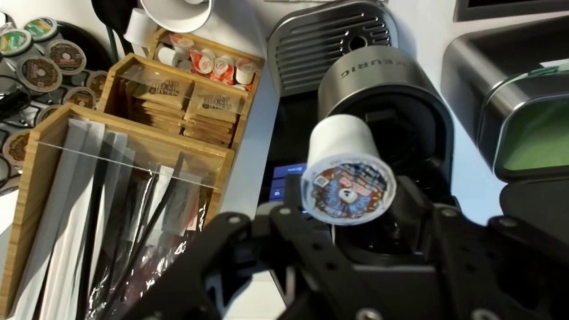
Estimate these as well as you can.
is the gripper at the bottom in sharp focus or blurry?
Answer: a bit blurry
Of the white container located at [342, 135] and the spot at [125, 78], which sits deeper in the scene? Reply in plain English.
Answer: The spot at [125, 78] is the more distant one.
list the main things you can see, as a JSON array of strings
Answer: ["coffee maker", "coffee pod", "wooden organizer", "brown packets", "creamer cups", "wrapped utensils or straws", "rack of coffee pods", "black gripper"]
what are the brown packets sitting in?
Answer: a wooden organizer
